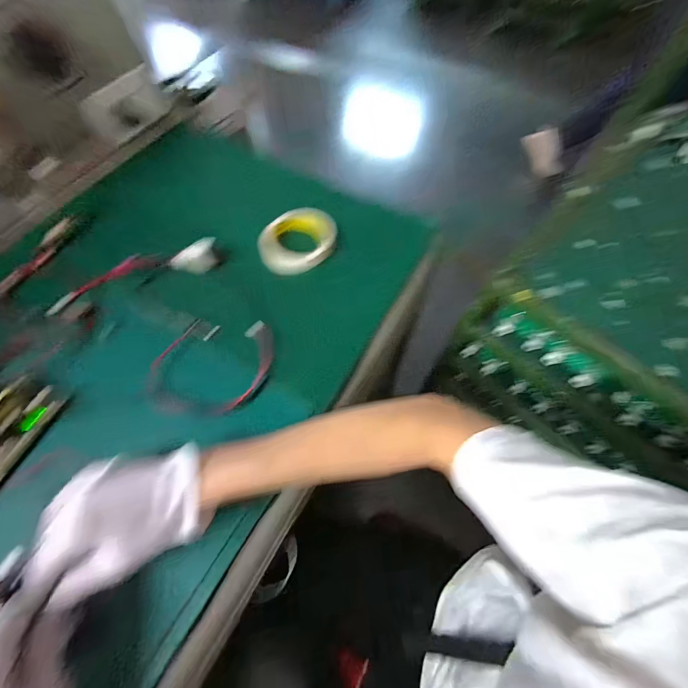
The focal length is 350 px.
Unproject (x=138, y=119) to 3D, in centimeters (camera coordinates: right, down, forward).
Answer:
(-36.8, -40.6, 60.5)

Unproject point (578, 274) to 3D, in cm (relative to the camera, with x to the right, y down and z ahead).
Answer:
(53.5, -16.2, 77.8)

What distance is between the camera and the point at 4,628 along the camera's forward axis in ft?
0.864

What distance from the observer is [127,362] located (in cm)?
42.4

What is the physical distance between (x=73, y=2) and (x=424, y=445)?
2.493ft

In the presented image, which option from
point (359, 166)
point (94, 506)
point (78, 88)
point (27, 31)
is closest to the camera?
point (94, 506)

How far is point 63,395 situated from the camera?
0.398 meters

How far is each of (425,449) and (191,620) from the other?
10.29 inches

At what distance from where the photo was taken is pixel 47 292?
509mm

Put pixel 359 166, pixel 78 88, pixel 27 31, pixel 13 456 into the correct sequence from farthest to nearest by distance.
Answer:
pixel 359 166 → pixel 78 88 → pixel 27 31 → pixel 13 456

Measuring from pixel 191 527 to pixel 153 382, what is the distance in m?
0.193

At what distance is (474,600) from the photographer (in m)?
0.465

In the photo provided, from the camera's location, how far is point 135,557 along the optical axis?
300 millimetres

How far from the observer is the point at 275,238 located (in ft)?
1.605

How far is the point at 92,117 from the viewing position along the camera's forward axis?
53.8 cm

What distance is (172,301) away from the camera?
48.4cm

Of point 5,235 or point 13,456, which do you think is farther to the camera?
point 5,235

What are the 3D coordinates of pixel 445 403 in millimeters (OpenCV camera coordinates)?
(105, 59, 358)

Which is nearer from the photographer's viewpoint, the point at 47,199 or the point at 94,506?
the point at 94,506

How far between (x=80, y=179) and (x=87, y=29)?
0.712 feet

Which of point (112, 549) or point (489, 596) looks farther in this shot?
point (489, 596)

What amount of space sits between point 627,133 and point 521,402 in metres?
0.530

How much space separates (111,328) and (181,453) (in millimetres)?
219
